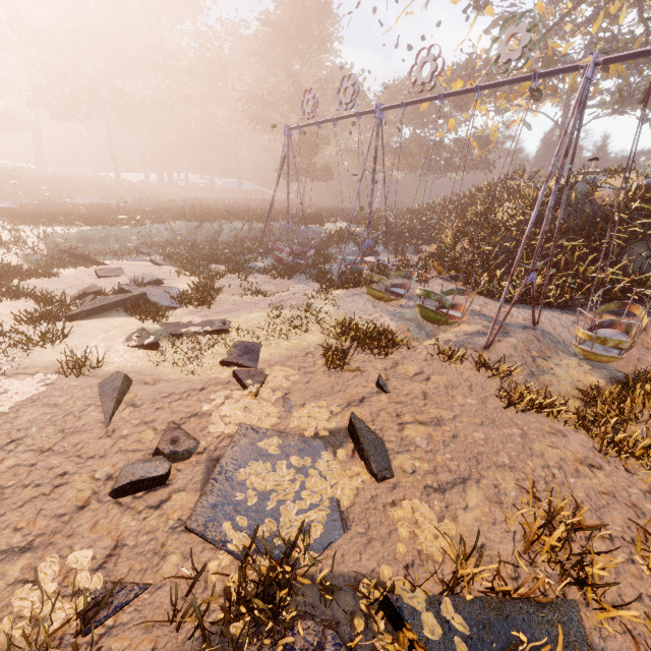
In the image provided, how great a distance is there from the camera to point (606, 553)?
11.0 ft

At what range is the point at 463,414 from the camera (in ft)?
18.4

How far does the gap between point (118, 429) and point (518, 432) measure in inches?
244

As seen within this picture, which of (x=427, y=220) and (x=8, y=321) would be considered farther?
(x=427, y=220)

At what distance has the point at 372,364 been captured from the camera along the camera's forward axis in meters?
7.09

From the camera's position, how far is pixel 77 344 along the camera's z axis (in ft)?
24.1

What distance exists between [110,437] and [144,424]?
458 mm

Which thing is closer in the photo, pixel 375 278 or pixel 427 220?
pixel 375 278

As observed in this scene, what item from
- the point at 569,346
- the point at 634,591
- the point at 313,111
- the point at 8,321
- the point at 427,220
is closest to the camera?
the point at 634,591

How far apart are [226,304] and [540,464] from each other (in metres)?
8.75

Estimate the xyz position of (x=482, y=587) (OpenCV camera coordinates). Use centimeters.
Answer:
(143, 238, 295)

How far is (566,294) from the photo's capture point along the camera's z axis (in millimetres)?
11367

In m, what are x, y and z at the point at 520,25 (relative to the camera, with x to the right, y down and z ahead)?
(4.45, -6.85, 7.44)

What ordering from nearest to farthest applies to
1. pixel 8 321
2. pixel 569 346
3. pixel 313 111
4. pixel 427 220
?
pixel 8 321, pixel 569 346, pixel 313 111, pixel 427 220

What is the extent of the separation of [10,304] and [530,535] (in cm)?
1193

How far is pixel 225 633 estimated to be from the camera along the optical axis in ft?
8.29

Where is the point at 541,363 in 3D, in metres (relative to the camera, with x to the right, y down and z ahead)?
(5.36, 0.95, 8.08)

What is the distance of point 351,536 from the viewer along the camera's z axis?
11.6ft

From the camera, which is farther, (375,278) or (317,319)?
(375,278)

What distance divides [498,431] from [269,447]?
11.9 feet

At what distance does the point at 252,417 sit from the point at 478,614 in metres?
3.66

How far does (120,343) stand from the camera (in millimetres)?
7422

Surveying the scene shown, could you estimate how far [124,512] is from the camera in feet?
12.0
